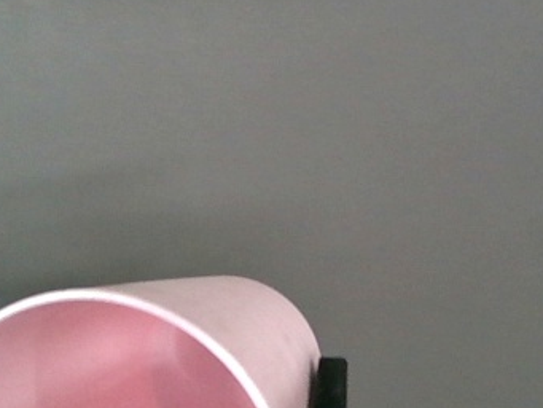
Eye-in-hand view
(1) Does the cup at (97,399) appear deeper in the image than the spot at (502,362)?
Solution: nope
